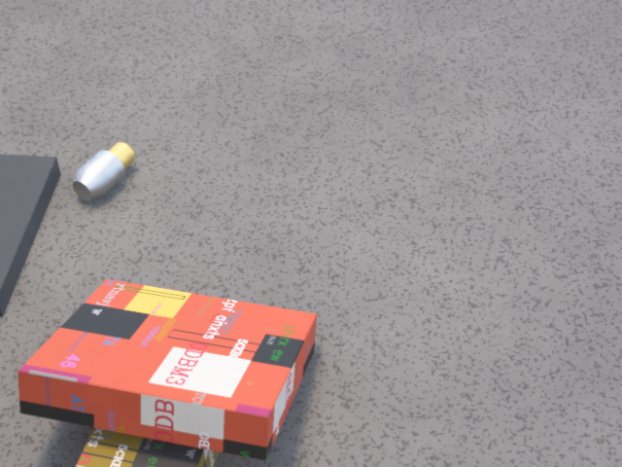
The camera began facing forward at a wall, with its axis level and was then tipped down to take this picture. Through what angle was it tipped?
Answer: 44 degrees
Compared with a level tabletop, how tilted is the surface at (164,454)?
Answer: 0 degrees
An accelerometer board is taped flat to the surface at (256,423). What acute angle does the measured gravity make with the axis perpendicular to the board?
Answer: 69 degrees
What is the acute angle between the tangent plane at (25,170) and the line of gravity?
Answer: 90 degrees
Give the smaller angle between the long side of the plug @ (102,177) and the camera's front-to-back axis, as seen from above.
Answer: 32 degrees
